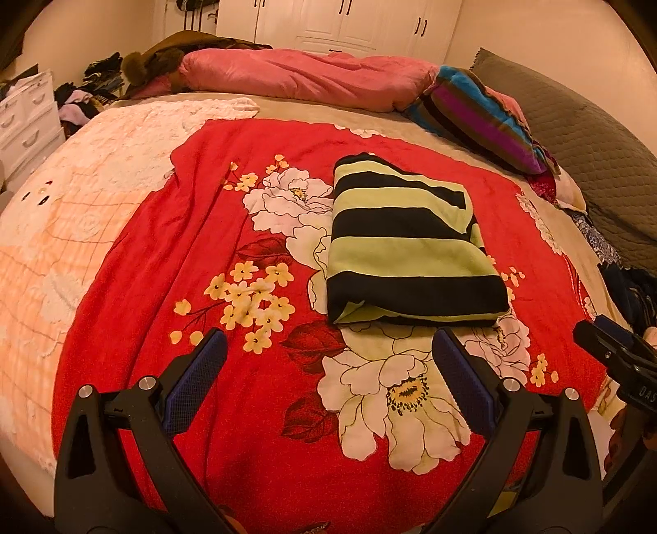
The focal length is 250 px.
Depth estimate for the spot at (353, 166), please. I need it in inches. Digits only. 13.3
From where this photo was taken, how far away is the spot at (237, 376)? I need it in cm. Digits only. 17.9
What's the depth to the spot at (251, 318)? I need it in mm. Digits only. 216
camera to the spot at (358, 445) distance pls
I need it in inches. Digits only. 6.3
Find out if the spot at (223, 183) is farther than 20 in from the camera Nope
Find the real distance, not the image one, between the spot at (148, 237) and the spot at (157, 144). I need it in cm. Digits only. 30.3
